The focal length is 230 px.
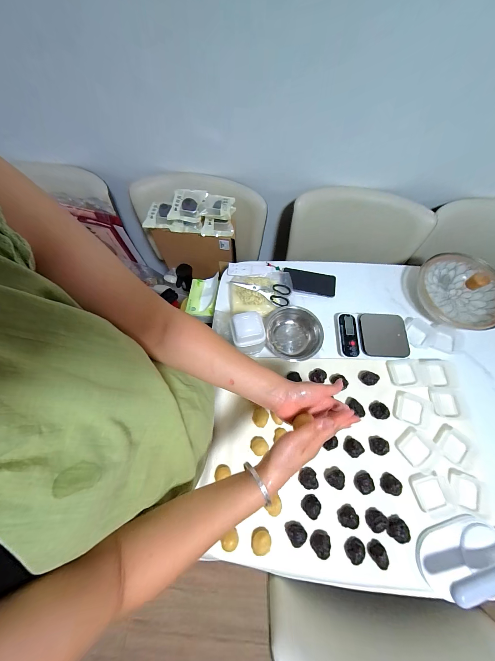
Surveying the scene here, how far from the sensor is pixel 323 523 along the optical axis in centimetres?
49.8

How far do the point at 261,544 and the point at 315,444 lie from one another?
0.316 meters

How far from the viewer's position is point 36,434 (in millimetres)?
180

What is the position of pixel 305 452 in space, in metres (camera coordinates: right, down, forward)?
(0.080, 0.167, 0.317)

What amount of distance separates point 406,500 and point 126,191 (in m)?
1.159

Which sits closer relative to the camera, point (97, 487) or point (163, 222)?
point (97, 487)

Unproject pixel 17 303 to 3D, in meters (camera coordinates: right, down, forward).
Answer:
(-0.161, -0.019, 0.162)

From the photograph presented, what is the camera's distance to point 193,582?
101.2 centimetres

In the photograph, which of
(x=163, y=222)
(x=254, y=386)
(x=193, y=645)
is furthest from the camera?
(x=193, y=645)

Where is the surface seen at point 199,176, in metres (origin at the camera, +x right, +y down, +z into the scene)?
(-0.160, -0.514, 0.771)

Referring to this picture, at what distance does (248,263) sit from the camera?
2.349 feet

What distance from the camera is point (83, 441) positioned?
0.693 ft

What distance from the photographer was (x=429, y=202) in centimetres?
77.7

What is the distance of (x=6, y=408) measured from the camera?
0.166 metres

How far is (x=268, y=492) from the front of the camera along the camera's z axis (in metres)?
0.306

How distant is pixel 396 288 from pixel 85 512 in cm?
81.8

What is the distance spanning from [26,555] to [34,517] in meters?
0.035

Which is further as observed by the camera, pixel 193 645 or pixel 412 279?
pixel 193 645

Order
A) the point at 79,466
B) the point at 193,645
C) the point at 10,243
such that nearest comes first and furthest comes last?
the point at 10,243, the point at 79,466, the point at 193,645

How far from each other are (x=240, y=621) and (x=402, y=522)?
1.009 m

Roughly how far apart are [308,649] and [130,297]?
26.40 inches

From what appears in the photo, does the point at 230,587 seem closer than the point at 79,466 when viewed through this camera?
No

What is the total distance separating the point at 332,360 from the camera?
626 mm
